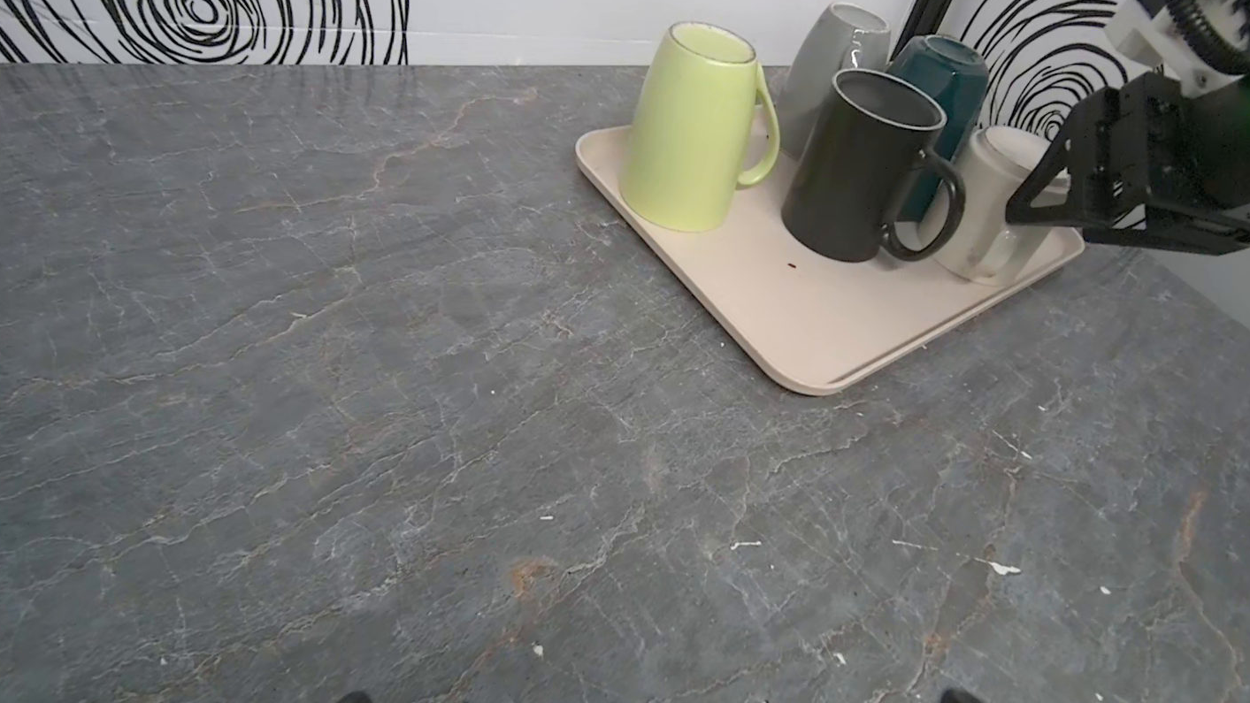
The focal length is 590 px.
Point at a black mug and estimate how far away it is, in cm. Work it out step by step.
Position in the image: (881, 121)
Edge pixels: (807, 146), (964, 206)
Size in pixels = sqrt((964 - 807)**2 + (206 - 146)**2) = 168 px
Physical size ~ 10.8 cm
Depth = focal length * physical size / size in pixels = 590 * 10.8 / 168 = 37.9 cm
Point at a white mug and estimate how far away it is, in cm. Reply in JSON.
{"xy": [987, 250], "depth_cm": 42.6}
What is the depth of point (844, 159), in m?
0.394
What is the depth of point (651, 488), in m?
0.284
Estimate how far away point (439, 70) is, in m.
0.500
